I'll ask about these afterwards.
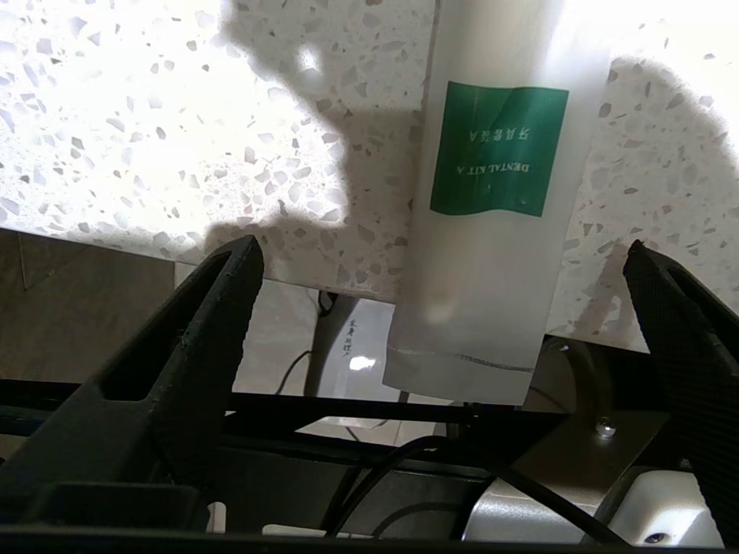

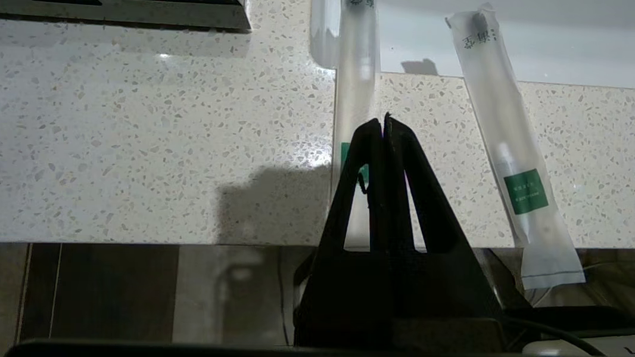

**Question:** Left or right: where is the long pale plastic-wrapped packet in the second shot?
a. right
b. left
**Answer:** a

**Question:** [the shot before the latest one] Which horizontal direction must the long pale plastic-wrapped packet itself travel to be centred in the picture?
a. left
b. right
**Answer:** a

